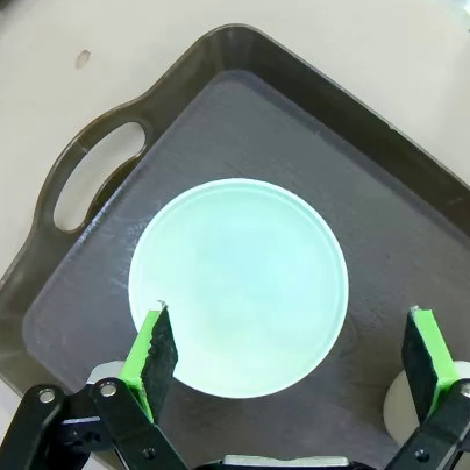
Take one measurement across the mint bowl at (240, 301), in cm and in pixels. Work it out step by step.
Physical span ~ 11.2 cm
Edges: (170, 201), (309, 371)
Span in the image = sqrt((309 - 170)**2 + (371 - 201)**2) = 220 px
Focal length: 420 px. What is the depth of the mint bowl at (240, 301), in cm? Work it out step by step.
Distance = focal length * physical span / span in the image = 420 * 11.2 / 220 = 21.4 cm
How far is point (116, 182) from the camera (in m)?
0.258
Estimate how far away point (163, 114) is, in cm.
26.4
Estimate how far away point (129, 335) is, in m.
0.241
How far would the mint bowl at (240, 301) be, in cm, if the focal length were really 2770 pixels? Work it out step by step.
Distance = focal length * physical span / span in the image = 2770 * 11.2 / 220 = 141.0 cm
